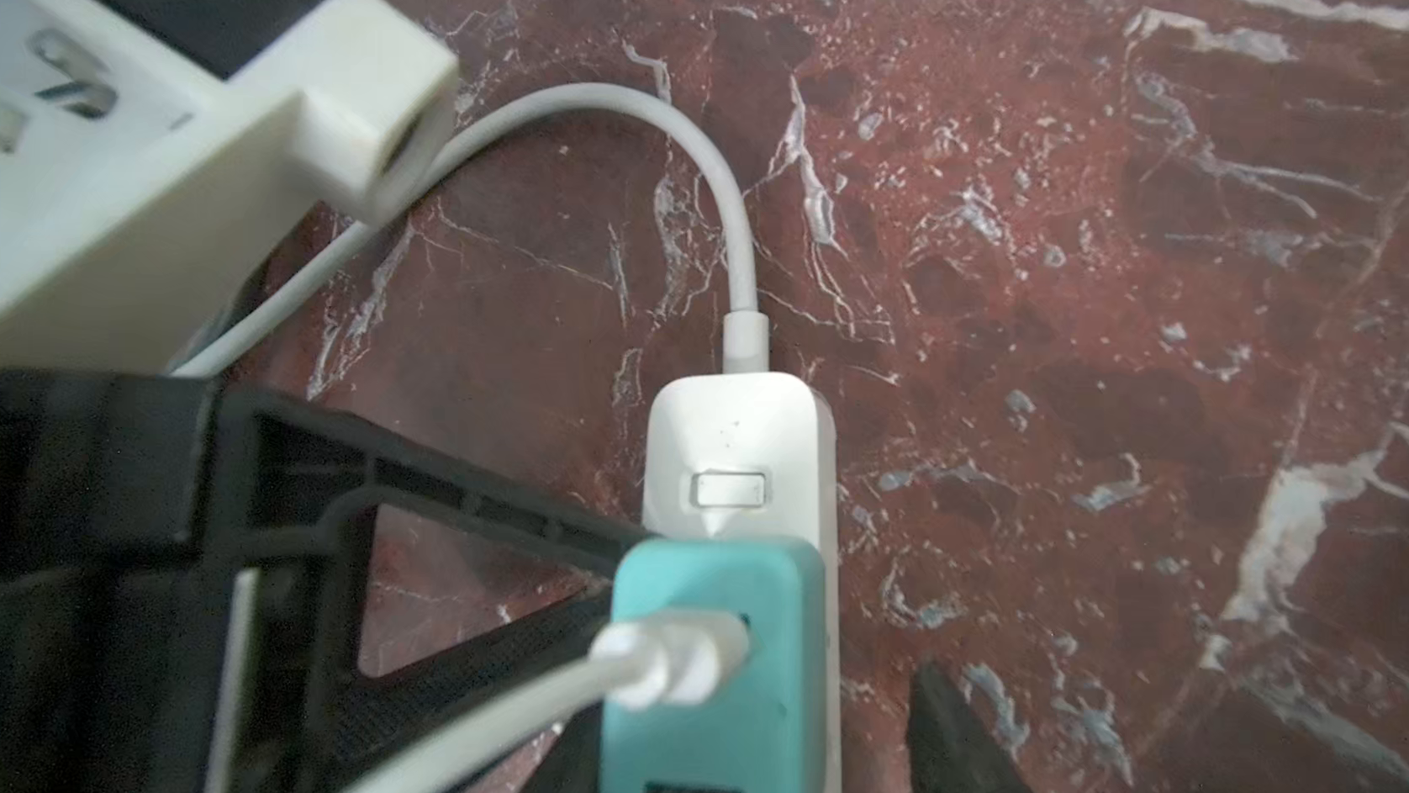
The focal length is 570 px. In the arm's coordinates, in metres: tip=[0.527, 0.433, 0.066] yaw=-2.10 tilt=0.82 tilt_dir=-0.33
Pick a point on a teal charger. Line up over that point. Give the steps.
Teal charger: pixel (716, 770)
Going straight down, the gripper lands at: (770, 689)
Error right in the image ≈ 0.000 m
Error up in the image ≈ -0.004 m
Image right, in the arm's axes = (cos(yaw), sin(yaw)) = (cos(-2.10), sin(-2.10)) = (-0.505, -0.863)
Image up, in the arm's axes = (-sin(yaw), cos(yaw)) = (0.863, -0.505)
Move = error right · image right + error up · image up = 0.000 · (-0.505, -0.863) + (-0.004) · (0.863, -0.505) = (-0.003, 0.002) m
Target = tip + move = (0.527, 0.433) + (-0.003, 0.002) = (0.524, 0.435) m
Distance to move = √((-0.003)² + 0.002²) = 0.004 m
Lined up before the move (within 0.02 m)? 0.004 < 0.02, so yes
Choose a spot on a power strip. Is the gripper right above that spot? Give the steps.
Power strip: pixel (739, 430)
Going straight down, the gripper lands at: (770, 689)
Error right in the image ≈ -0.010 m
Error up in the image ≈ 0.045 m
Image right, in the arm's axes = (cos(yaw), sin(yaw)) = (cos(-2.10), sin(-2.10)) = (-0.505, -0.863)
Image up, in the arm's axes = (-sin(yaw), cos(yaw)) = (0.863, -0.505)
Move = error right · image right + error up · image up = -0.010 · (-0.505, -0.863) + 0.045 · (0.863, -0.505) = (0.044, -0.014) m
Target = tip + move = (0.527, 0.433) + (0.044, -0.014) = (0.571, 0.419) m
Distance to move = √(0.044² + (-0.014)²) = 0.046 m
Lined up (within 0.02 m)? 0.046 ≥ 0.02, so no
